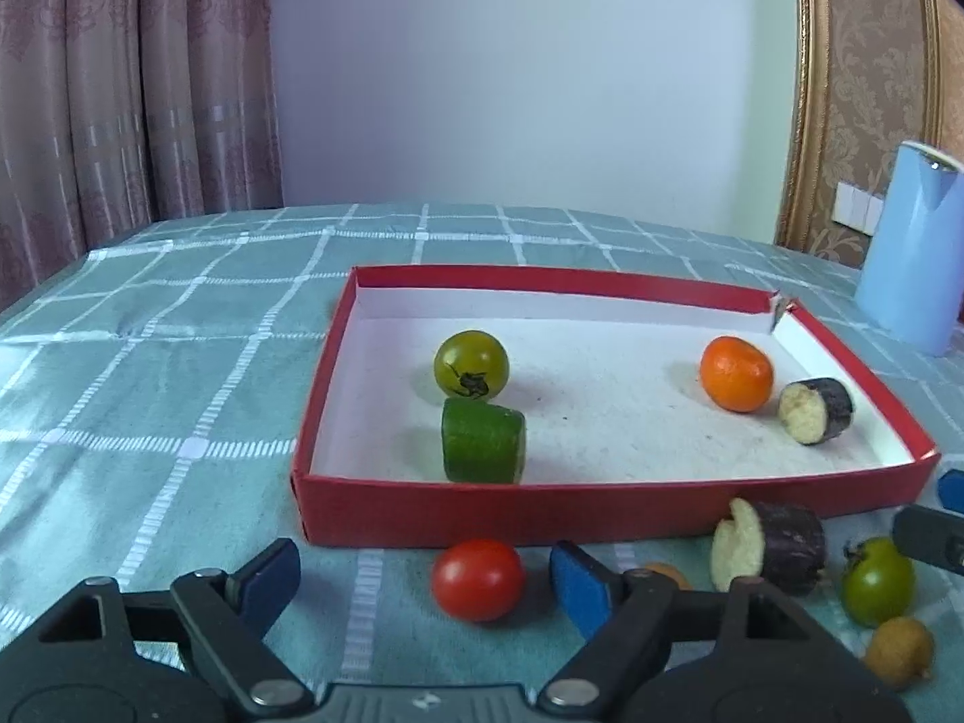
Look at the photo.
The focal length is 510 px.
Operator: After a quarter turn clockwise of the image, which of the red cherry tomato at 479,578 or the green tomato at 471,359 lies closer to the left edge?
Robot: The red cherry tomato.
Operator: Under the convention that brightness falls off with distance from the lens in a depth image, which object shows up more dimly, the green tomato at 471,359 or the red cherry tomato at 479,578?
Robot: The green tomato.
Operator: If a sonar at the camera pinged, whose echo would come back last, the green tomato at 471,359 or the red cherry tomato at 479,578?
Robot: The green tomato.
